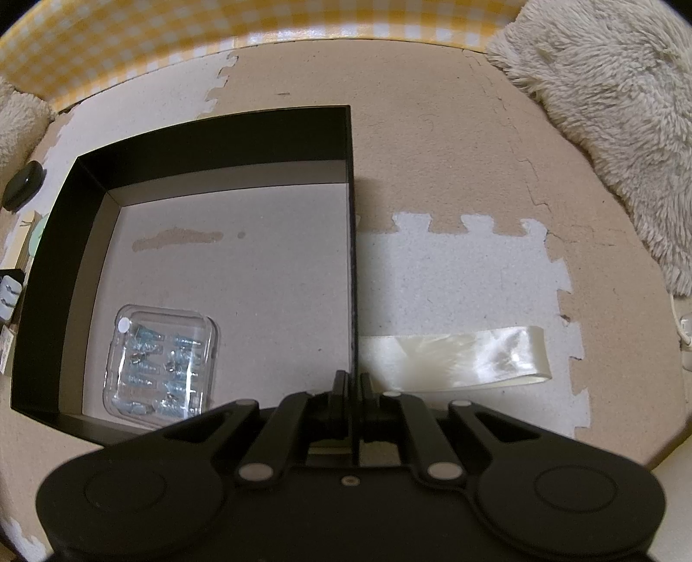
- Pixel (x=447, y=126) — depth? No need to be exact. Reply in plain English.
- 10 inches from the camera.
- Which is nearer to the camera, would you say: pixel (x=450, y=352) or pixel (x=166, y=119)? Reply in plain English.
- That would be pixel (x=450, y=352).
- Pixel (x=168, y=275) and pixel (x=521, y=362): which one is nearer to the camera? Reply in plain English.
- The closer one is pixel (x=521, y=362).
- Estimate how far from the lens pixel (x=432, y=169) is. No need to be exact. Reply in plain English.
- The camera is 9 inches from pixel (x=432, y=169).
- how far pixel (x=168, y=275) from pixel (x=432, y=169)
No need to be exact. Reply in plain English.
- 8 inches or so.
